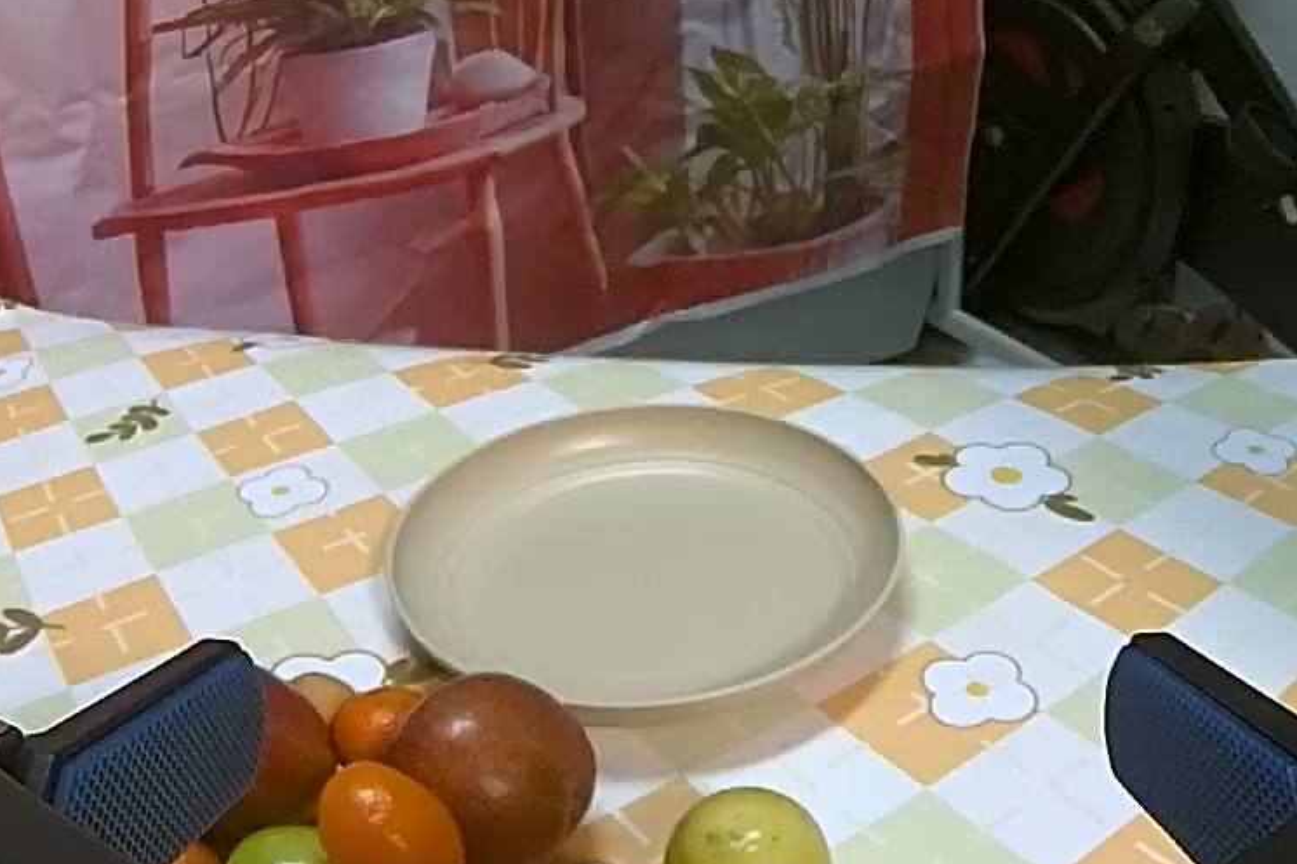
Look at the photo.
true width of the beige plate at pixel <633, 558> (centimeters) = 19.7
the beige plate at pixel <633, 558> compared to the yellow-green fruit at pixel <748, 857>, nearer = yellow-green fruit
